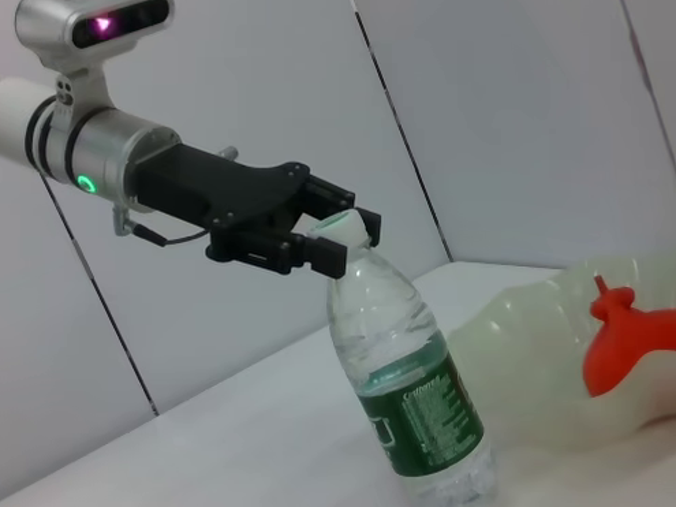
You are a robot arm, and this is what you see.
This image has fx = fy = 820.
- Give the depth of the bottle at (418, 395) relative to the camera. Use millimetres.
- Looks like 469 millimetres.
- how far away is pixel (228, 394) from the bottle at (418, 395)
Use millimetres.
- That's roughly 456 millimetres.
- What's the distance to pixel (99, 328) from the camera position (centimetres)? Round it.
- 90 centimetres, roughly.
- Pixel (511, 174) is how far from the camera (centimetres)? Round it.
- It's 86 centimetres away.
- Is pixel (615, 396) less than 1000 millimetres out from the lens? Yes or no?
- Yes
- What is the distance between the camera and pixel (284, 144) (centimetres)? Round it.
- Maybe 96 centimetres.
